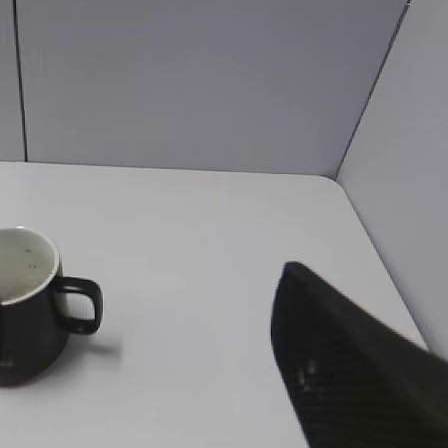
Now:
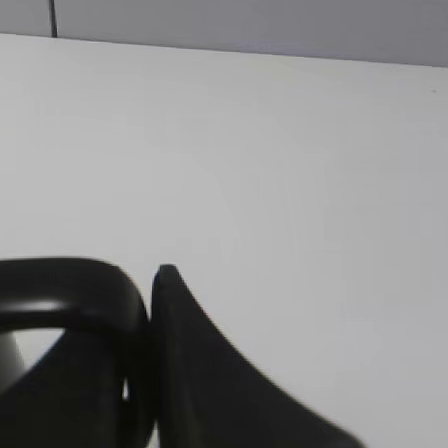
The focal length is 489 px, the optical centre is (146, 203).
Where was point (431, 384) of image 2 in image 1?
[200, 329]
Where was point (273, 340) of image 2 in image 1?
[140, 318]
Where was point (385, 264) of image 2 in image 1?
[191, 282]
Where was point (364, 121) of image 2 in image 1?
[194, 209]
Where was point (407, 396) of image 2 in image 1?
[190, 334]
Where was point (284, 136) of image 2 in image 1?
[153, 220]
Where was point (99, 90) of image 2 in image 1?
[55, 198]
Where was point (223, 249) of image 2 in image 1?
[120, 282]
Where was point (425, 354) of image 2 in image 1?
[200, 318]
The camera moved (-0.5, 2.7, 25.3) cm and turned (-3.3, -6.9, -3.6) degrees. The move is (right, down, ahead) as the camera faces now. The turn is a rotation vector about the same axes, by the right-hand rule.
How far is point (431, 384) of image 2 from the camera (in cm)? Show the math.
Same point in image 1: (200, 329)
Lens distortion: small
Without the rotation = (200, 329) rotated by (3.3, 6.9, 3.6) degrees = (252, 307)
Shift in x = 252 − 431 = -179 px
Pixels from centre = 252 − 146 = 106 px
Depth = (focal length × move right − pixels from centre × move ahead) ÷ shift = (489 × (-0.5) − 106 × 25.3) ÷ (-179) = (-244.5 − 2681.8) ÷ (-179) = -2926.3 ÷ (-179) = 16.3 cm
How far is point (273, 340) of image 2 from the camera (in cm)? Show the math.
Same point in image 1: (140, 318)
Lens distortion: small
Without the rotation = (140, 318) rotated by (3.3, 6.9, 3.6) degrees = (192, 290)
Shift in x = 192 − 273 = -81 px
Pixels from centre = 192 − 146 = 46 px
Depth = (focal length × move right − pixels from centre × move ahead) ÷ shift = (489 × (-0.5) − 46 × 25.3) ÷ (-81) = (-244.5 − 1163.8) ÷ (-81) = -1408.3 ÷ (-81) = 17.4 cm
